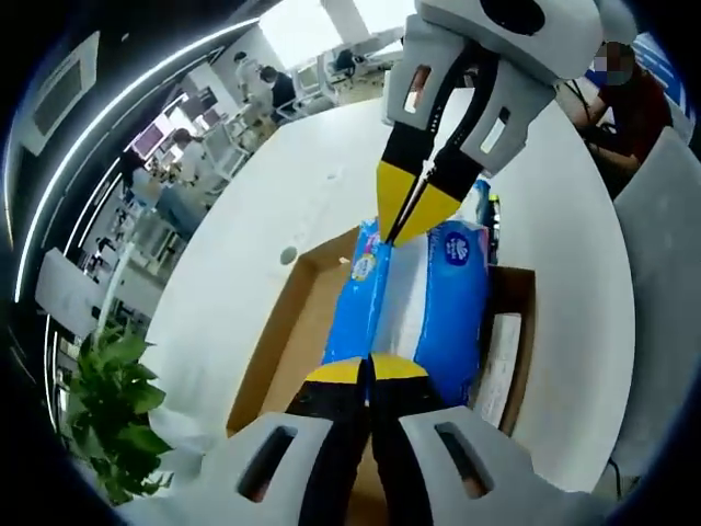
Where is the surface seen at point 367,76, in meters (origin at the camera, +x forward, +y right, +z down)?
(3.434, 0.132, -3.351)

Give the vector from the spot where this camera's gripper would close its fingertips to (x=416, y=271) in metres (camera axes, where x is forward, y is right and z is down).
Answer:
(0.012, 0.036, -0.040)

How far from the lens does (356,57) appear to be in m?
3.15

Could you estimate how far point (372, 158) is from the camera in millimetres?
500

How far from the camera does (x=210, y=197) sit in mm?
2170

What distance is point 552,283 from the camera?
0.728ft

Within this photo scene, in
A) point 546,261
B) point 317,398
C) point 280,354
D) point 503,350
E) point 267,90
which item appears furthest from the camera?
point 267,90

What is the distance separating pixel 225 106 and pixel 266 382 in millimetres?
6564

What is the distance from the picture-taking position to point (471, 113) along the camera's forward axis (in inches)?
3.48

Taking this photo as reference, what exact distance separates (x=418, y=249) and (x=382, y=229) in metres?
0.03

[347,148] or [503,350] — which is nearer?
[503,350]

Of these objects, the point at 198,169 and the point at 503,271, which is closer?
the point at 503,271

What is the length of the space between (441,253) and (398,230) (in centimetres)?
3.1

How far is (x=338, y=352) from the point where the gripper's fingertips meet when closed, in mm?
12

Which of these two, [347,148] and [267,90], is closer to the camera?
[347,148]

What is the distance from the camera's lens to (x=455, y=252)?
13.6 cm

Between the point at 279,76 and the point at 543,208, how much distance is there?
127.27 inches

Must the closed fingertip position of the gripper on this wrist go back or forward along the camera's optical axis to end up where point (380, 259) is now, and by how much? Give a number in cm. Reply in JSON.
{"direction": "forward", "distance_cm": 1.9}

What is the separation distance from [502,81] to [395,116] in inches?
2.28

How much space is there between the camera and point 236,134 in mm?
3211

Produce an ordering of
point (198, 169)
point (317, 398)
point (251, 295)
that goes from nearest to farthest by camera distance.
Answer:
point (317, 398), point (251, 295), point (198, 169)

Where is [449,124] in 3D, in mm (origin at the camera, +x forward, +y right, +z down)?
(476, 219, -318)

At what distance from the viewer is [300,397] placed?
70 mm

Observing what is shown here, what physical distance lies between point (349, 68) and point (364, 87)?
663 millimetres

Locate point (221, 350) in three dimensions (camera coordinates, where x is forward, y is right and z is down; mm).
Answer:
(368, -272, 188)

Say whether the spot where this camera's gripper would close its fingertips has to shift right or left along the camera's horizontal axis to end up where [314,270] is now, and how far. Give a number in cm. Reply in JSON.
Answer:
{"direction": "left", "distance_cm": 6.7}

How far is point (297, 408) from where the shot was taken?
63 mm
